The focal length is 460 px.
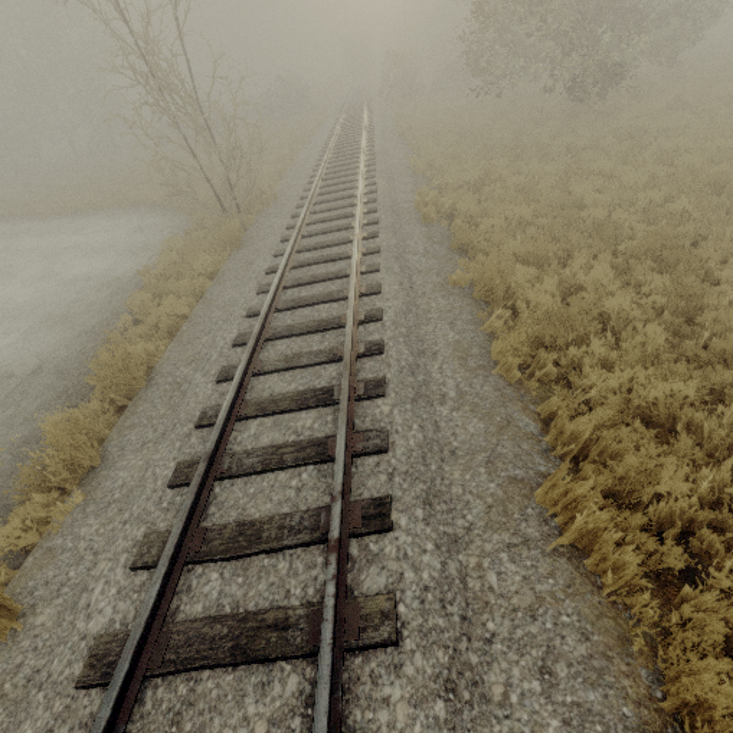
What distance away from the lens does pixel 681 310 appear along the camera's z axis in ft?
22.1

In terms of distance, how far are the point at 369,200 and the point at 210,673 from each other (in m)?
12.0

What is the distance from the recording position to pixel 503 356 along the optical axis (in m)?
6.20

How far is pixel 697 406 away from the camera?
5053mm

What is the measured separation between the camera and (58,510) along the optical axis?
557 centimetres

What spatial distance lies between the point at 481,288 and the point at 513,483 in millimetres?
4443

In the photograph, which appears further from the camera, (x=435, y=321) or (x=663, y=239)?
(x=663, y=239)

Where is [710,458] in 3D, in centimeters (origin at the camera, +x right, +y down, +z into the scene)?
(378, 101, 475)

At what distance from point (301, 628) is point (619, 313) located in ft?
20.3

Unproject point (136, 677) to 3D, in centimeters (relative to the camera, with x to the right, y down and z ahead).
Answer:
(-171, 234, 350)

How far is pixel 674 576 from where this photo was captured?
3859mm

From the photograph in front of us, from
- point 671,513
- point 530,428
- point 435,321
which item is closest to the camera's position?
point 671,513

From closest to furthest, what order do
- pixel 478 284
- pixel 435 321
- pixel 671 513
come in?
pixel 671 513
pixel 435 321
pixel 478 284

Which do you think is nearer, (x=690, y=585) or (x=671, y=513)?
(x=690, y=585)

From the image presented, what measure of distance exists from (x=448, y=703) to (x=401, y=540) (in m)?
1.29

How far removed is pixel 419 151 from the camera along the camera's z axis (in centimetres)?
1867

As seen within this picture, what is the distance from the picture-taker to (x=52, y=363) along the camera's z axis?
1054 centimetres

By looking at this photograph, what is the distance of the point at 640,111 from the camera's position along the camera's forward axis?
1697 centimetres

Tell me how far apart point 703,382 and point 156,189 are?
26014 millimetres

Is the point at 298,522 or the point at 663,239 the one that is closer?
the point at 298,522
